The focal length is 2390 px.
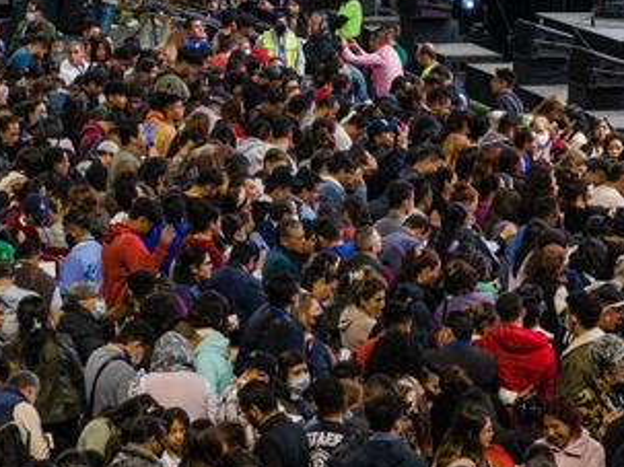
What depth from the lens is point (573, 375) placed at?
9874mm

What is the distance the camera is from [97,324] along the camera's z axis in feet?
34.3

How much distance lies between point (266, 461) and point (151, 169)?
185 inches

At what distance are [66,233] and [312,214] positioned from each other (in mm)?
1465

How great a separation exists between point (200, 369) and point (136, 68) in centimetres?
738

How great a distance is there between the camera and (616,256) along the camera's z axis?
472 inches

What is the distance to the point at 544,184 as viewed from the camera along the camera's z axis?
41.7 ft

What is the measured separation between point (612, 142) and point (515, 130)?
0.70m

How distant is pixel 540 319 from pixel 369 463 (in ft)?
7.76

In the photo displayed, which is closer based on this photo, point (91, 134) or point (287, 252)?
point (287, 252)

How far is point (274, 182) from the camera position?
41.7ft

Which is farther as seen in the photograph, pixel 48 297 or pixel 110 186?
pixel 110 186

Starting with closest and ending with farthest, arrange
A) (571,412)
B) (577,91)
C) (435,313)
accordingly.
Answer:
1. (571,412)
2. (435,313)
3. (577,91)

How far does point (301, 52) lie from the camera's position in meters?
20.4

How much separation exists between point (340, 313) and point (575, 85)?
1083 cm

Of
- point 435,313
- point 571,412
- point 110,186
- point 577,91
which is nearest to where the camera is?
point 571,412

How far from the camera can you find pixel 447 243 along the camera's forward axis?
40.7 feet

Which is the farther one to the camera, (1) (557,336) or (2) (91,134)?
(2) (91,134)

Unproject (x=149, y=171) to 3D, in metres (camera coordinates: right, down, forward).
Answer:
(-0.91, -0.34, 13.35)

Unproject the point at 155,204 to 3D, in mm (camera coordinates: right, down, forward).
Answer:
(-772, -143, 11836)

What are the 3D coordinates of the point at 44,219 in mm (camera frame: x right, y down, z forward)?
(-1354, -73, 12141)

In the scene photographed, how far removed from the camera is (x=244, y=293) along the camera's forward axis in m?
10.9

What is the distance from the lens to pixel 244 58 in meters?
17.8
